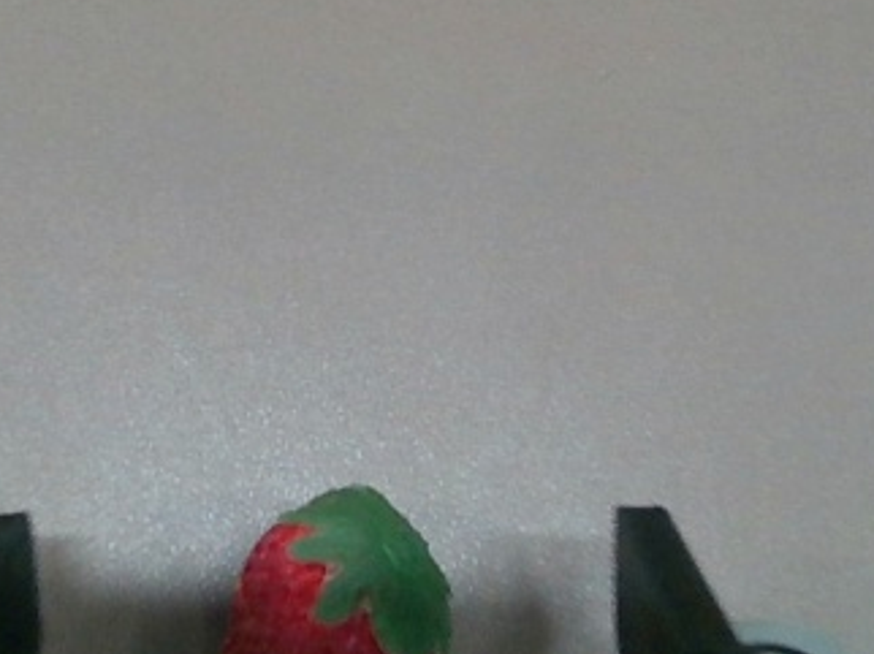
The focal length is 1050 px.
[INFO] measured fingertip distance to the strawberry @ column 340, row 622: 0.017 m
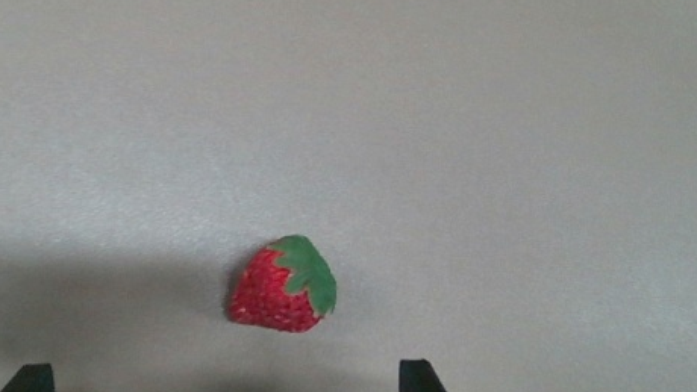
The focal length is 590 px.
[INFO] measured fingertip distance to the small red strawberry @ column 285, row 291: 0.035 m
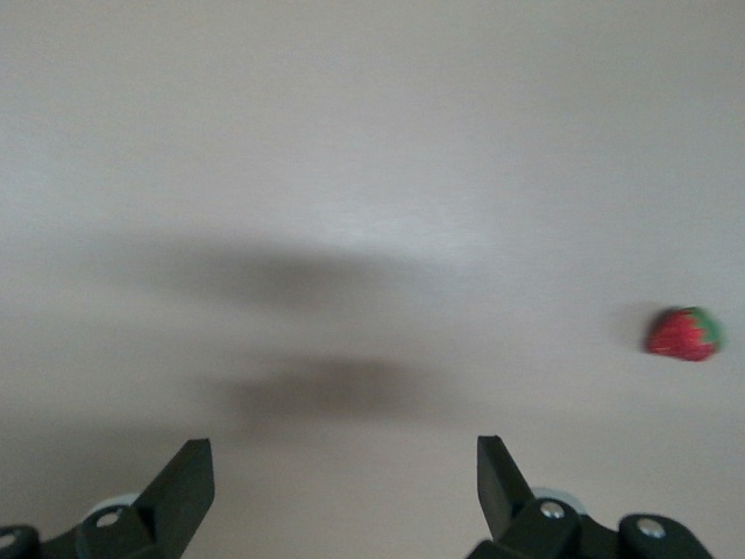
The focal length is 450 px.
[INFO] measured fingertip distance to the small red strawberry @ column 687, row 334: 0.213 m
